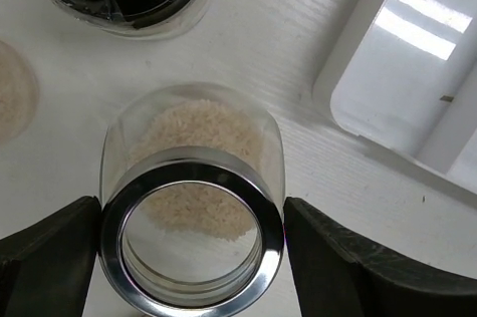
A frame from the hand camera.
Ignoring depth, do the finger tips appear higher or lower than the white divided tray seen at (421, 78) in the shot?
lower

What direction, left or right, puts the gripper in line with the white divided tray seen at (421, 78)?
right

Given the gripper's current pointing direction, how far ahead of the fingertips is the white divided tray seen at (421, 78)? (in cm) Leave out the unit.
9.7

